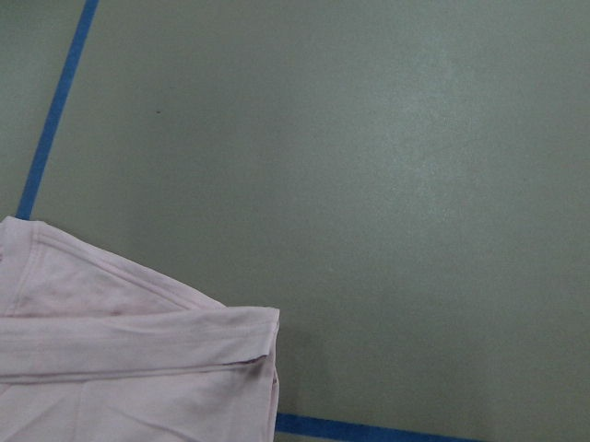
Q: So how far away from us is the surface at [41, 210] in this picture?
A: About 28.3 cm.
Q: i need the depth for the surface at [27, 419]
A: About 24.3 cm.
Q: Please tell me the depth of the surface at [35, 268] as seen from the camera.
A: About 27.0 cm.
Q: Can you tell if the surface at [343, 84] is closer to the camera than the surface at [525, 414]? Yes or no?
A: No.
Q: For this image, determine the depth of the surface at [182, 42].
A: About 31.9 cm.
